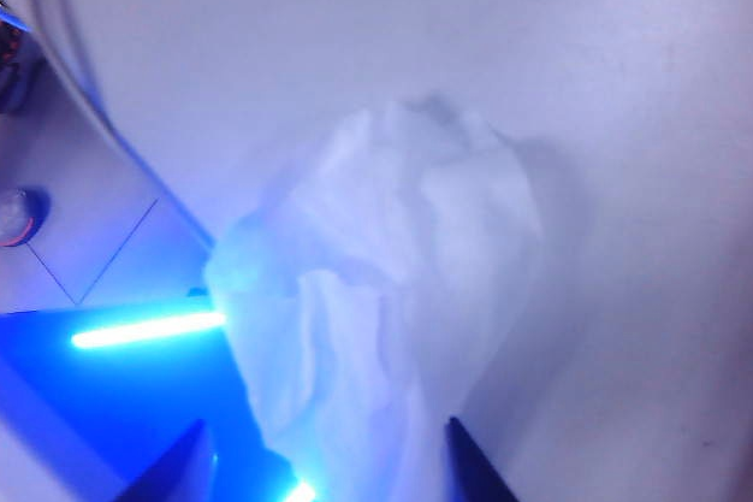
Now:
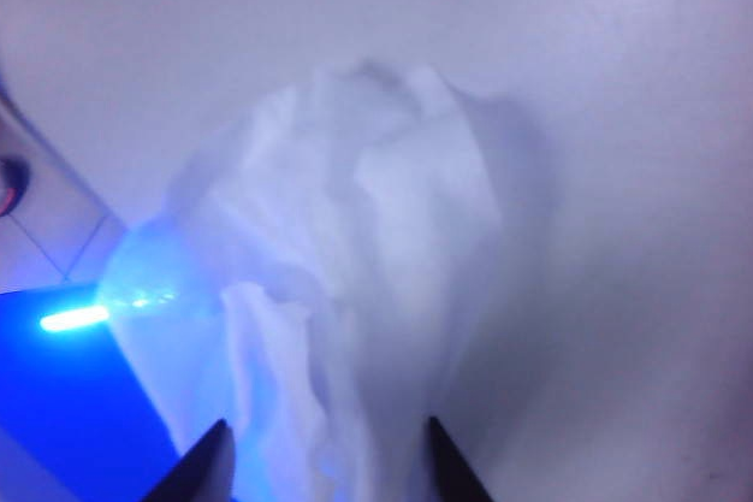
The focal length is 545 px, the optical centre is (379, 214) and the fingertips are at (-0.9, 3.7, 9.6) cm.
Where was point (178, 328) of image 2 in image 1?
[261, 304]
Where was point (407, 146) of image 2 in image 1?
[456, 169]
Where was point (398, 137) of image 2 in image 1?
[449, 162]
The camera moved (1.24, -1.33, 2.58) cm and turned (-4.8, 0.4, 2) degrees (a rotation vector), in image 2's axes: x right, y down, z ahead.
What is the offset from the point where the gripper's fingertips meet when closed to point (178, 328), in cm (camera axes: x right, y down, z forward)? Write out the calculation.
Same point in image 1: (261, 304)
Lens distortion: small
Corrected for the turn = (261, 304) rotated by (4.8, -0.4, -2) degrees = (261, 262)
Parallax in x = 261 − 178 = 83 px
Pixels from centre = 261 − 379 = -118 px
Depth = (focal length × move right − pixels from centre × move ahead) ÷ parallax = (545 × 1.24 − (-118) × 2.58) ÷ 83 = (675.8 − (-304.44)) ÷ 83 = 980.24 ÷ 83 = 11.8 cm
Right of the camera = (x − centre x) × depth ÷ focal length = (178 − 379) × 11.8 ÷ 545 = -4.4 cm
Down from the camera = (y − centre y) × depth ÷ focal length = (328 − 214) × 11.8 ÷ 545 = 2.5 cm
From the fingertips = (right, down, depth) − fingertips = (-4.4, 2.5, 11.8) − (-0.9, 3.7, 9.6) = (-3.5, -1.2, 2.2) cm
Between the fingers? no
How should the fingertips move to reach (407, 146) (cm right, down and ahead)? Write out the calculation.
Same point in image 1: (456, 169)
Lens distortion: small
Corrected for the turn = (456, 169) rotated by (4.8, -0.4, -2) degrees = (450, 120)
Parallax in x = 450 − 407 = 43 px
Pixels from centre = 450 − 379 = 71 px
Depth = (focal length × move right − pixels from centre × move ahead) ÷ parallax = (545 × 1.24 − 71 × 2.58) ÷ 43 = (675.8 − 183.18) ÷ 43 = 492.62 ÷ 43 = 11.5 cm
Right of the camera = (x − centre x) × depth ÷ focal length = (407 − 379) × 11.5 ÷ 545 = 0.6 cm
Down from the camera = (y − centre y) × depth ÷ focal length = (146 − 214) × 11.5 ÷ 545 = -1.4 cm
From the fingertips = (right, down, depth) − fingertips = (0.6, -1.4, 11.5) − (-0.9, 3.7, 9.6) = (1.5, -5.1, 1.9) cm
Between the fingers? no
